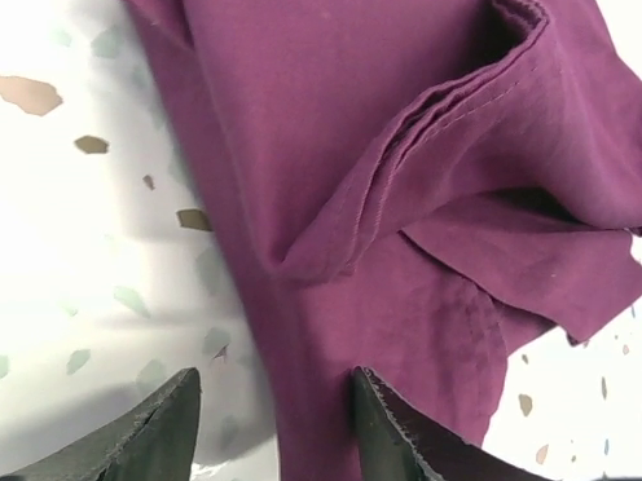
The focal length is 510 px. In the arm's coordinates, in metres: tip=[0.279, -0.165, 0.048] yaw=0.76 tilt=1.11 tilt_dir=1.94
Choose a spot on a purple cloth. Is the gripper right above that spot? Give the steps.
Purple cloth: pixel (431, 159)
Going straight down, the gripper lands at: (211, 373)
Offset right in the picture ≈ 0.026 m
Offset up in the picture ≈ 0.061 m
Picture right, in the arm's axes = (cos(yaw), sin(yaw)) = (cos(0.76), sin(0.76)) = (0.725, 0.689)
Picture up, in the arm's axes = (-sin(yaw), cos(yaw)) = (-0.689, 0.725)
Move = offset right * picture right + offset up * picture up = 0.026 * (0.725, 0.689) + 0.061 * (-0.689, 0.725) = (-0.023, 0.062) m
New position = tip + move = (0.279, -0.165) + (-0.023, 0.062) = (0.256, -0.103) m
Length of the move = sqrt((-0.023)^2 + 0.062^2) = 0.066 m
Lined up (within 0.02 m)? 0.066 >= 0.02, so no
